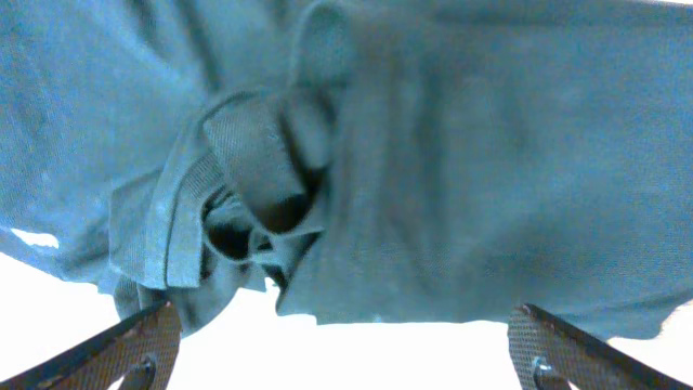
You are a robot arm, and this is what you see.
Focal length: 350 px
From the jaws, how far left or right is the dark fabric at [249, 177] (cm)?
3.1cm left

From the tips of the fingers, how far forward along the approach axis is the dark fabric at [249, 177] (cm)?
3.6cm

